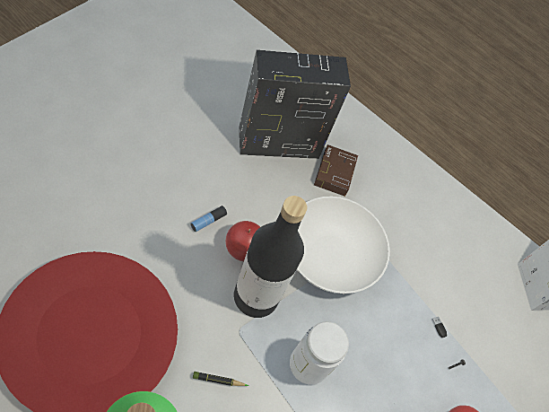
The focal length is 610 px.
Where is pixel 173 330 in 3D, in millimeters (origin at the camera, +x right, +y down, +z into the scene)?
(-156, 192, 940)

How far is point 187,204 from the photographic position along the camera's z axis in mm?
1072

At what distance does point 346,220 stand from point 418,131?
4.182 ft

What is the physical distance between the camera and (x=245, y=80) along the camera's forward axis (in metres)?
1.239

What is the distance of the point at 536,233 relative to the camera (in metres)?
2.127

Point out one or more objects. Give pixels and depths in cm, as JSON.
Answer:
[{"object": "pencil", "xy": [217, 379], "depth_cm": 92.1}, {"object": "box", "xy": [291, 103], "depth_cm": 102.3}, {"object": "plate", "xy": [84, 335], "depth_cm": 92.3}]

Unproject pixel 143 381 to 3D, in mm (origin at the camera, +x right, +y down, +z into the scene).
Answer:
(-193, 257, 897)

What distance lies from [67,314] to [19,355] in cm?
8.8

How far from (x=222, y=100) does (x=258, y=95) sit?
0.219 metres

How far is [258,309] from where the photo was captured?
0.955 metres

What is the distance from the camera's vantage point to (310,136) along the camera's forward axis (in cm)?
110.9

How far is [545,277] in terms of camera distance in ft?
3.465

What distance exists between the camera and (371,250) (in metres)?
1.069

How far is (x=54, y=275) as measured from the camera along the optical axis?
3.122 feet

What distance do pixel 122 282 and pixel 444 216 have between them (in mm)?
607
